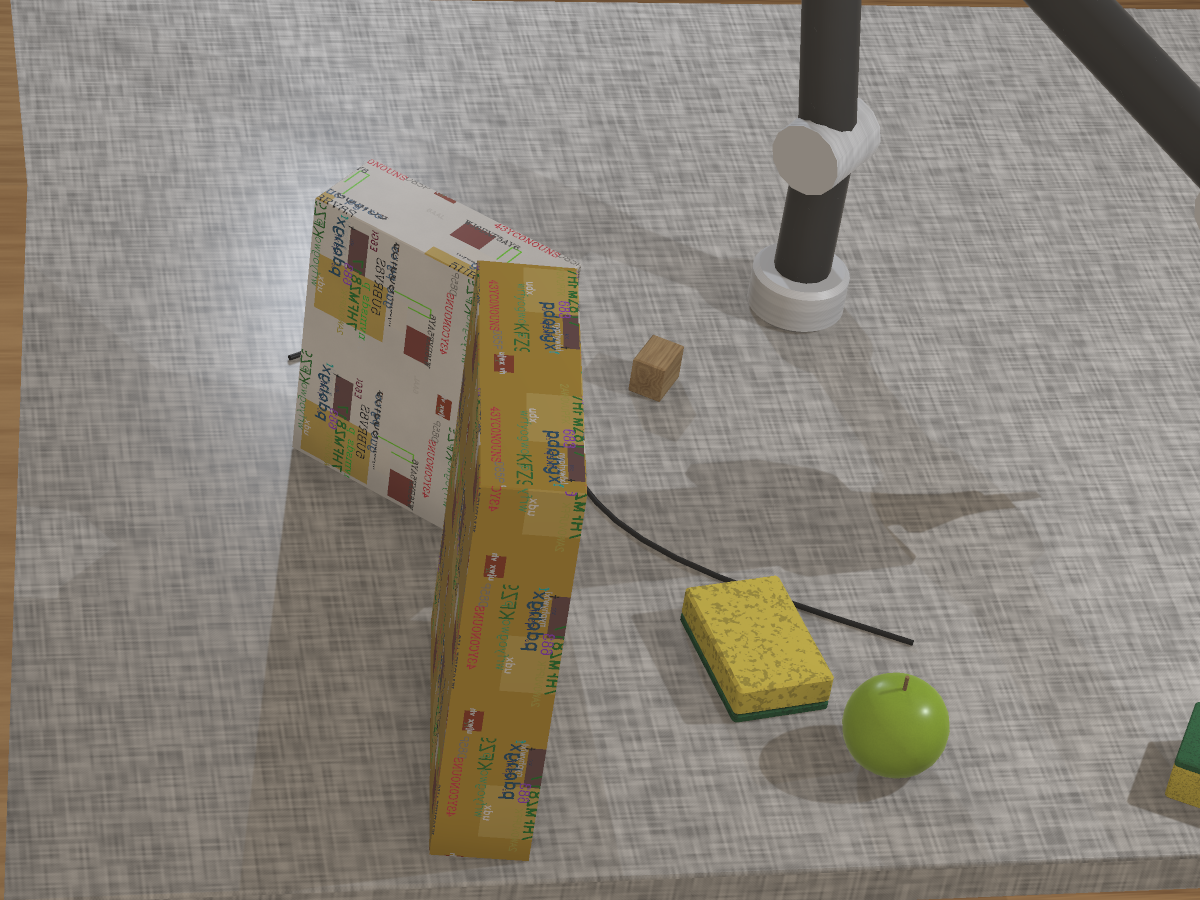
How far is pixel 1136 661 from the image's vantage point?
2334mm

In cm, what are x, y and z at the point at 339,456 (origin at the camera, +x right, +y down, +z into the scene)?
(-16.7, 0.4, 237.0)

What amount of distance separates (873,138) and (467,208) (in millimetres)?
348

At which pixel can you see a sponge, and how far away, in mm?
(756, 649), 2257 mm

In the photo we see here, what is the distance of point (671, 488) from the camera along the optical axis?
240.9cm

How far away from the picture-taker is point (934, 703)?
2198 millimetres

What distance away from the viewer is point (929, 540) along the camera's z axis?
2401 mm

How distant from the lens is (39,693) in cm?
218.8

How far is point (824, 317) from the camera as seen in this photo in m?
2.550

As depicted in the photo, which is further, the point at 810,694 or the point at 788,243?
the point at 788,243

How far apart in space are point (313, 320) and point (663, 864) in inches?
16.85

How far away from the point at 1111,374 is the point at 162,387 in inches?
25.93

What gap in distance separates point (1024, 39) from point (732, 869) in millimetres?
969

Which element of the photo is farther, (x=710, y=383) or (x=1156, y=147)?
(x=1156, y=147)

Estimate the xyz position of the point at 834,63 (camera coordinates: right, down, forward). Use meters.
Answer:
(0.155, -0.255, 2.437)

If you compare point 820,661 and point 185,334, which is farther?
point 185,334

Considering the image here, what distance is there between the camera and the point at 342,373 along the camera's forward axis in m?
2.331

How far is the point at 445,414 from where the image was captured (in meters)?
2.295
